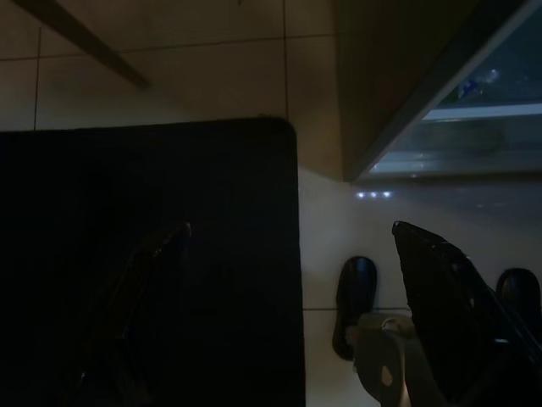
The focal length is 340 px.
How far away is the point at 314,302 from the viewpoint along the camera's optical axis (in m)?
0.672

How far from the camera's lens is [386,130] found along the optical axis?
389mm

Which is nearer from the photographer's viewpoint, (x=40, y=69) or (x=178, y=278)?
(x=178, y=278)

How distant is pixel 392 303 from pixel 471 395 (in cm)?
64.1

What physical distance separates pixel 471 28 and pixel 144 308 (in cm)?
24.9

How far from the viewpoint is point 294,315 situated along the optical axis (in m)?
0.671

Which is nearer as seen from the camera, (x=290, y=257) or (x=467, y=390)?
(x=467, y=390)

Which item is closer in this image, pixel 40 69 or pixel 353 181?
pixel 353 181

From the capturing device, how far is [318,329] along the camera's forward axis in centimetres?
66.7

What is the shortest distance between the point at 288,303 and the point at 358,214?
22.8 cm

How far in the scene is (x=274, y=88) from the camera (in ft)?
2.429

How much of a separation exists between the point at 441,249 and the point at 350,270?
593 millimetres

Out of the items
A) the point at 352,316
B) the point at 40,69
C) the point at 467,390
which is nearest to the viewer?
the point at 467,390

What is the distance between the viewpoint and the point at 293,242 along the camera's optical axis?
68.8 cm

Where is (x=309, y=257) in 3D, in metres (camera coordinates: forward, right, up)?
(0.683, 0.076, -0.108)

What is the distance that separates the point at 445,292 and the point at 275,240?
0.616 m

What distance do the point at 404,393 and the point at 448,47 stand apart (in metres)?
0.275

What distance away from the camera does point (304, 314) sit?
672mm

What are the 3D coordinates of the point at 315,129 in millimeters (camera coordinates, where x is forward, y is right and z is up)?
(719, 92, 157)

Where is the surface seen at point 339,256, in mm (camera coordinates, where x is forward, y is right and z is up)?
(680, 135, -106)

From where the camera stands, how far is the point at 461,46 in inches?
9.08

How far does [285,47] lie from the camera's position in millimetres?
752

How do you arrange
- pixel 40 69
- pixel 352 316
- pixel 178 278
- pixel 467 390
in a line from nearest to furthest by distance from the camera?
pixel 467 390 → pixel 178 278 → pixel 352 316 → pixel 40 69
